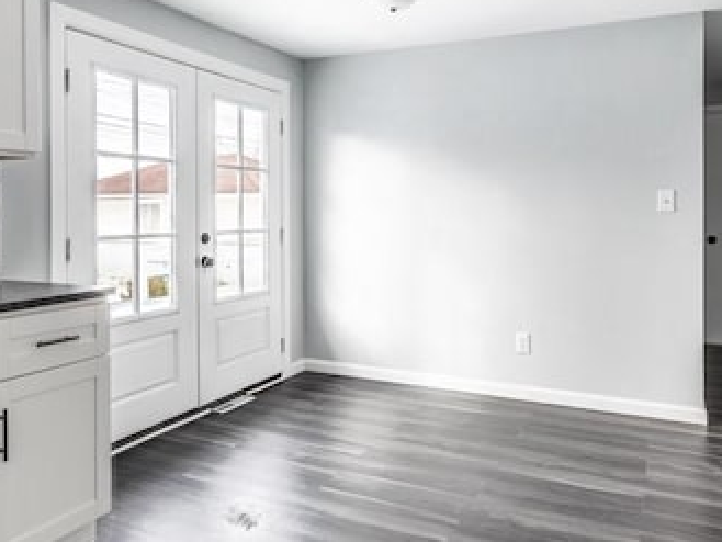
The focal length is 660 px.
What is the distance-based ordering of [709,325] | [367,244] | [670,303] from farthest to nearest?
[709,325], [367,244], [670,303]

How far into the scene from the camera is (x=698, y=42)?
3.61m

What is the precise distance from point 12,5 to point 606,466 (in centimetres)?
310

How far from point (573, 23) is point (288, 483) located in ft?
9.68

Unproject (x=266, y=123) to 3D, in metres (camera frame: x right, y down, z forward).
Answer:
(-0.64, -0.99, 4.34)

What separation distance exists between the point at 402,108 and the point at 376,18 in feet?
2.78

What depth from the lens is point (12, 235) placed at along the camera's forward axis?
2.65m

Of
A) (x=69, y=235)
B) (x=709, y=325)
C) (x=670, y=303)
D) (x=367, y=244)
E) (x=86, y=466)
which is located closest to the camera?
(x=86, y=466)

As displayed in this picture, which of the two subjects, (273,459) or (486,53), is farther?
(486,53)

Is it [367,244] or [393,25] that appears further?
[367,244]

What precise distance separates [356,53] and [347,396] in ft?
7.52

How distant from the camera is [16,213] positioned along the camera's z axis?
8.74ft

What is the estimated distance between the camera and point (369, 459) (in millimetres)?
3212

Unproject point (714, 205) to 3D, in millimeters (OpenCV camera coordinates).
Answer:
(3110, -602, 5938)

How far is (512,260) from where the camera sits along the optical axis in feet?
13.7

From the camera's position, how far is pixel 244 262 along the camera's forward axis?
4.23 m

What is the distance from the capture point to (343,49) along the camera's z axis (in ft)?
14.3

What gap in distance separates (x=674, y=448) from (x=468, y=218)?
1712 mm

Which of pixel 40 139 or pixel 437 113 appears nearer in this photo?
pixel 40 139

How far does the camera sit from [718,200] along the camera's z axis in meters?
5.91

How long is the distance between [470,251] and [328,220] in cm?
106

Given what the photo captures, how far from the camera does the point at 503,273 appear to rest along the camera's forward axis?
13.8 ft

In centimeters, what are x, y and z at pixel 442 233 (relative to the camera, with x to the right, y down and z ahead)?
(53, -26, 437)
